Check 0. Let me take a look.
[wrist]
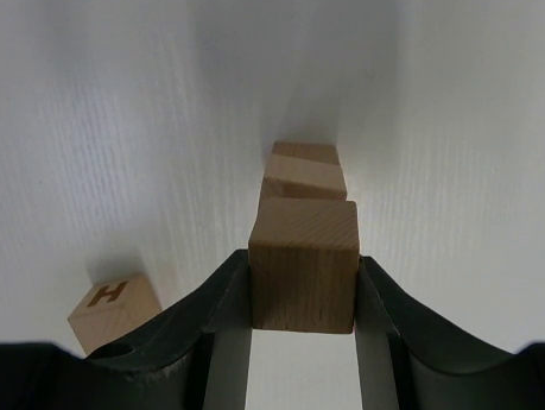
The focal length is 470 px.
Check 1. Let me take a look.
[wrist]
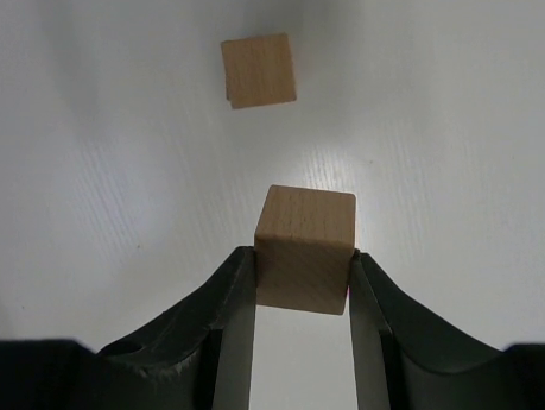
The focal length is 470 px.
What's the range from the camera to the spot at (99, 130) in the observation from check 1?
12.1 inches.
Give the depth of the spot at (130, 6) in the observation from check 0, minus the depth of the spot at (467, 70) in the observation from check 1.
-3.4 inches.
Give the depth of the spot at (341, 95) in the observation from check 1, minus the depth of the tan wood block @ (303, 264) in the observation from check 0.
6.6 inches.
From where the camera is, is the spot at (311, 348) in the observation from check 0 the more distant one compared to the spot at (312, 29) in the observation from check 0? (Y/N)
Y.
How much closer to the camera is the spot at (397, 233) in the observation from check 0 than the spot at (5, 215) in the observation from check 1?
3.9 inches.
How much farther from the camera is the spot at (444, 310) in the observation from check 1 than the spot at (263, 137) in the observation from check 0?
4.9 inches.
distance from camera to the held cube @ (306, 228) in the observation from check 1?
5.5 inches.
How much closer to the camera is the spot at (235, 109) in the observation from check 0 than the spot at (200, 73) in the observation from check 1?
3.3 inches.
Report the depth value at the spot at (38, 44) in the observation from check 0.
8.1 inches.
